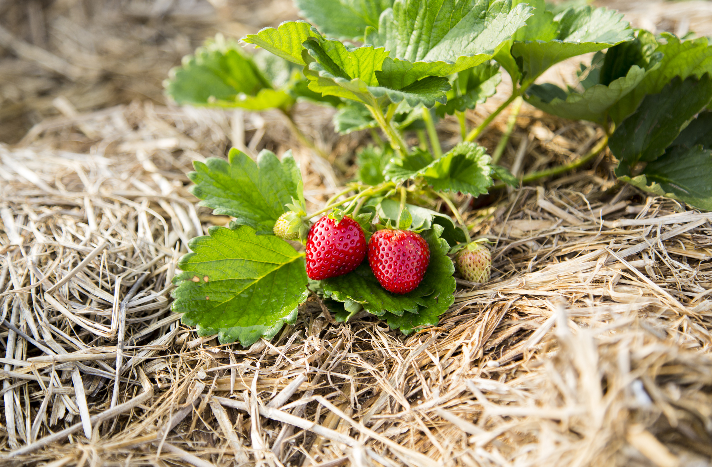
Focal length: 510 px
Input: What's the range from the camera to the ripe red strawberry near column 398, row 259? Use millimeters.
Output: approx. 210 millimeters
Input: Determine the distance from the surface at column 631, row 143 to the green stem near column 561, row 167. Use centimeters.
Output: approx. 3.8 centimeters
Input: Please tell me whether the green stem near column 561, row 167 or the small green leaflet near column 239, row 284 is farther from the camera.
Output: the green stem
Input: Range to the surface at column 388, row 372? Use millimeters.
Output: approx. 214 millimeters
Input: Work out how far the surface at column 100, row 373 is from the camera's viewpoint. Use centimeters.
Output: approx. 21.6 centimeters
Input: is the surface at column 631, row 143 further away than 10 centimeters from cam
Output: yep
